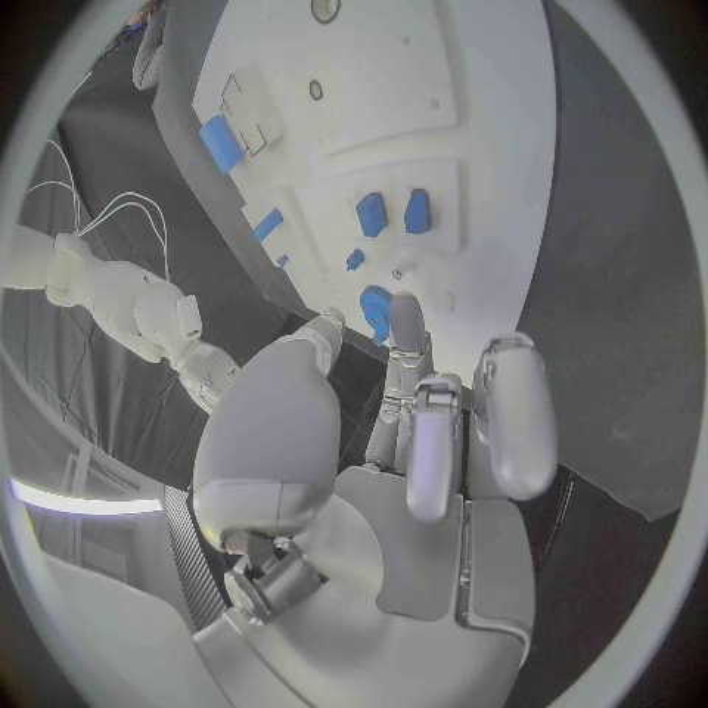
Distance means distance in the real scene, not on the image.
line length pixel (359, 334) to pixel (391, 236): 23.2 centimetres
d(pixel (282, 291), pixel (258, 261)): 9.2 centimetres
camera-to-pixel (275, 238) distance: 27.2 centimetres
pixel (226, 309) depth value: 108.0 centimetres
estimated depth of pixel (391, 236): 15.2 centimetres
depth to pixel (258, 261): 47.0 centimetres
